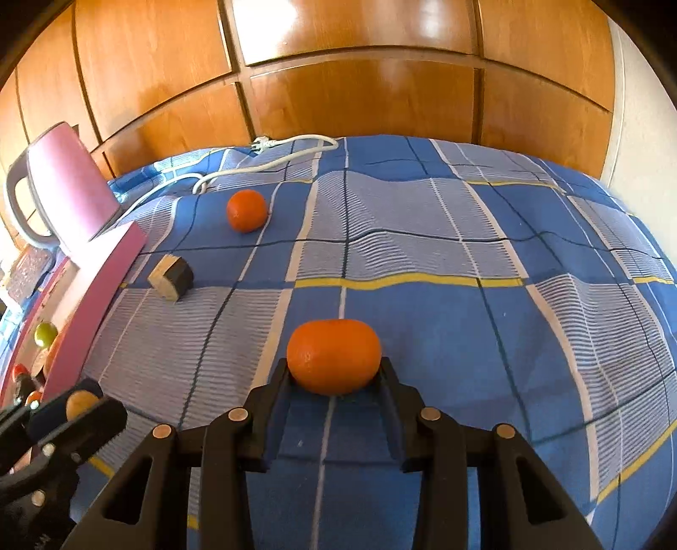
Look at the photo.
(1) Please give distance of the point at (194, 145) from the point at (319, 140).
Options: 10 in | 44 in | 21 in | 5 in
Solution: 10 in
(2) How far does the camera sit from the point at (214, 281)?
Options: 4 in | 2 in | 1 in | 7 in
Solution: 7 in
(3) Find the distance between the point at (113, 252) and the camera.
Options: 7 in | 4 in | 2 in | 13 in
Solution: 7 in
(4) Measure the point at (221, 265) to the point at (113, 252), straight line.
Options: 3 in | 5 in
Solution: 5 in
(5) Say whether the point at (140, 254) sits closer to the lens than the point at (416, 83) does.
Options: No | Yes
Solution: Yes
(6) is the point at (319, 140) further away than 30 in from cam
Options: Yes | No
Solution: No
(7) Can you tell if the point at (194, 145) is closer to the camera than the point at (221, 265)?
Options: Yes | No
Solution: No
